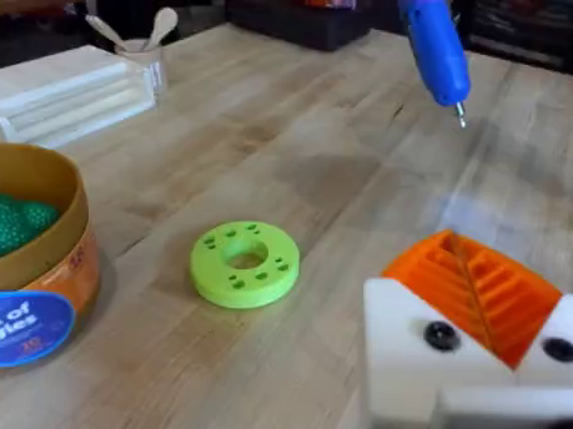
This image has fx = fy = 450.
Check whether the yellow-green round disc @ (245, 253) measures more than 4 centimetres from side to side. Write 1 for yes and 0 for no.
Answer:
1
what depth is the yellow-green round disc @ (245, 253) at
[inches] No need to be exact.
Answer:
15 inches.
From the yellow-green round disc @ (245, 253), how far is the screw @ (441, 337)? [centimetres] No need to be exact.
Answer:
29 centimetres.
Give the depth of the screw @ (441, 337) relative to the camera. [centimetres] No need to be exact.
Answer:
11 centimetres.
